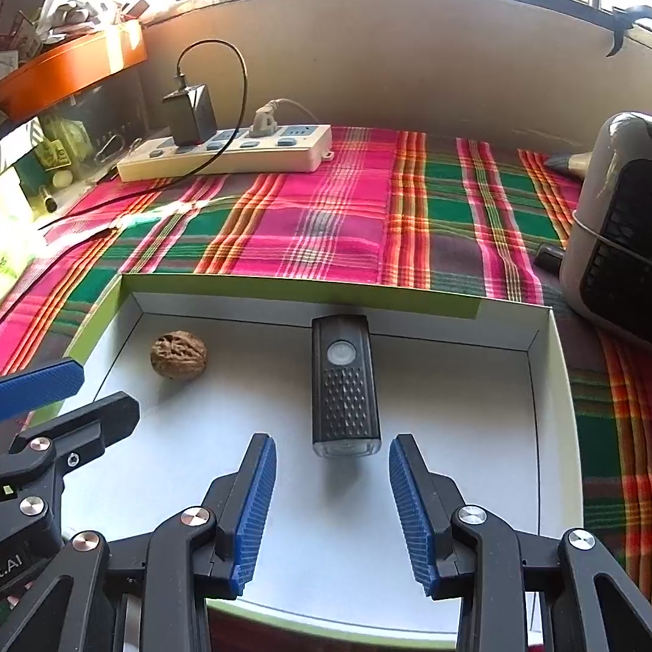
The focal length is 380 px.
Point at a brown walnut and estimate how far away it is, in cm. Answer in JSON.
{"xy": [178, 355], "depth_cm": 17.4}
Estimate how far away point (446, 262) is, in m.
0.23
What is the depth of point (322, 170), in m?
0.33
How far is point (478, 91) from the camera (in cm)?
36.8
